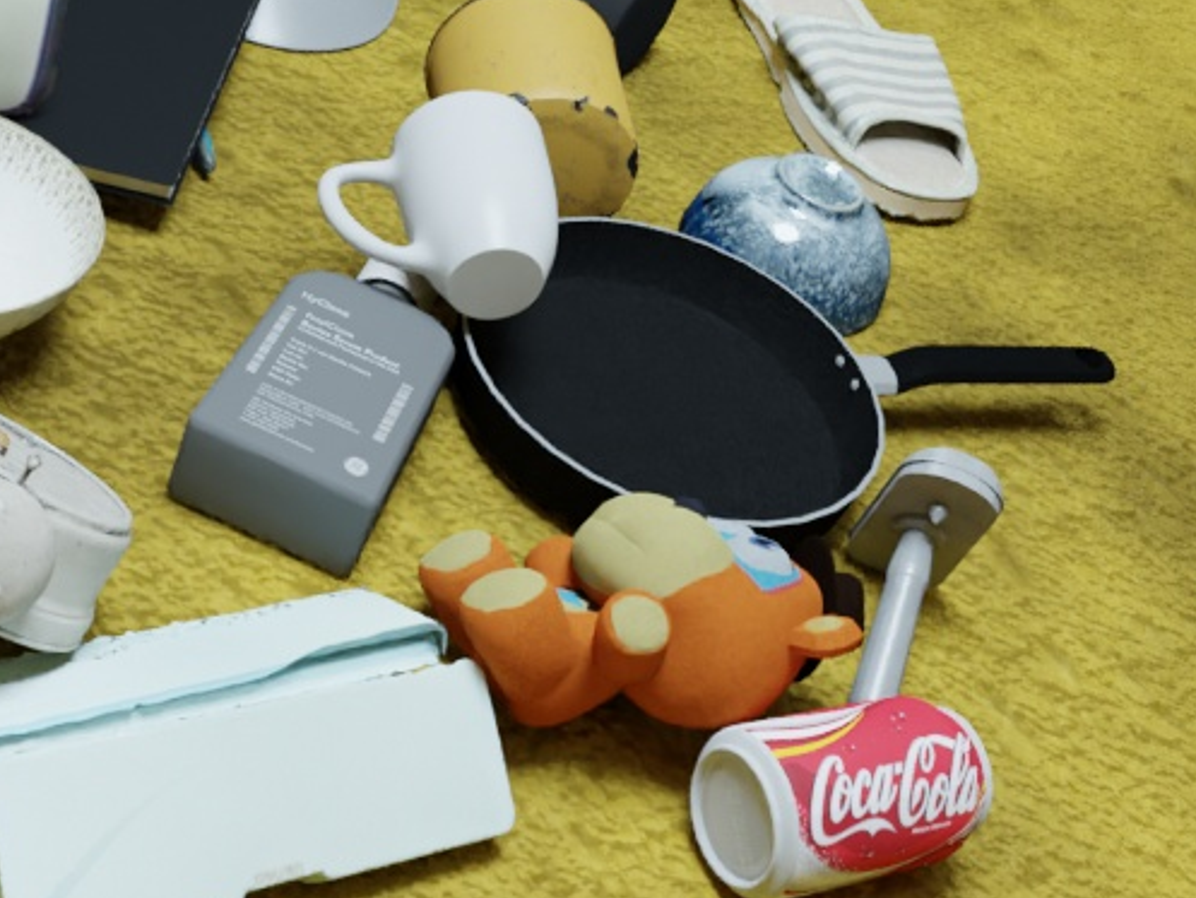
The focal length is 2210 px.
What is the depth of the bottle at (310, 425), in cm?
95.0
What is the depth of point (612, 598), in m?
0.81
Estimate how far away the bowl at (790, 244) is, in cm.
114.8
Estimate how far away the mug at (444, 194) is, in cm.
98.4
